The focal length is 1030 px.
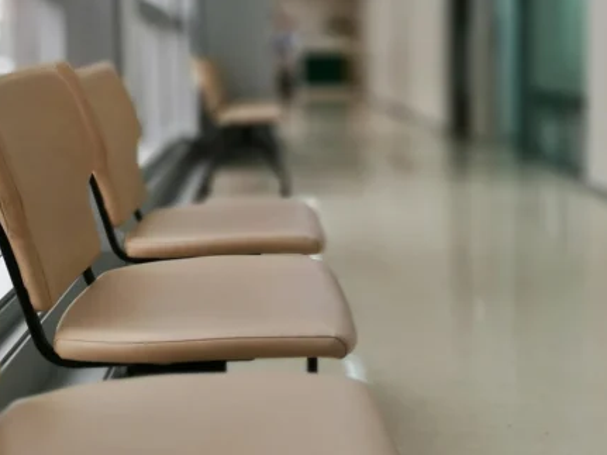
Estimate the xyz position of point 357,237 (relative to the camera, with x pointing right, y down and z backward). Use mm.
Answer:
(253, 47, -4908)

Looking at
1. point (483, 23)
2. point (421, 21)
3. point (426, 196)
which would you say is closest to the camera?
point (426, 196)

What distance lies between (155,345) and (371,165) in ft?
22.2

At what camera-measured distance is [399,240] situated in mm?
4804

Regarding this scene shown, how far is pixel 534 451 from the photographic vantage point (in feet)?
7.34

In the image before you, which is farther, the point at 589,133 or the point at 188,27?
the point at 188,27

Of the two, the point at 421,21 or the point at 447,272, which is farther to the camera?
the point at 421,21

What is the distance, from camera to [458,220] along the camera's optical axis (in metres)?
5.40

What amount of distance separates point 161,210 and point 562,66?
18.2ft

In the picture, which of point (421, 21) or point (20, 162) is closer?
point (20, 162)

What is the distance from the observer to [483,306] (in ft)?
11.5

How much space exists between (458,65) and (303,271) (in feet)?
31.9

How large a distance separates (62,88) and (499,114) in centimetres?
851

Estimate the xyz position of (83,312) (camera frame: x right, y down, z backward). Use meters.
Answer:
(-0.38, 0.15, -1.76)

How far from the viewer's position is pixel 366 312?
3438 millimetres

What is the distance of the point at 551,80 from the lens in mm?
8231

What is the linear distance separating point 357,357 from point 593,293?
45.1 inches

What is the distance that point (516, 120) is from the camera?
9.57 meters

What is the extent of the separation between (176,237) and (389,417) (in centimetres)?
67

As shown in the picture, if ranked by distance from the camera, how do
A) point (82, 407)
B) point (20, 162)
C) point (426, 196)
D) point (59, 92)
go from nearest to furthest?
point (82, 407), point (20, 162), point (59, 92), point (426, 196)

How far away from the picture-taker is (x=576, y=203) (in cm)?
596

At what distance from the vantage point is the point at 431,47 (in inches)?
494

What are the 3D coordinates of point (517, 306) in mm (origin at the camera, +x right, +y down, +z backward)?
(717, 265, -3505)
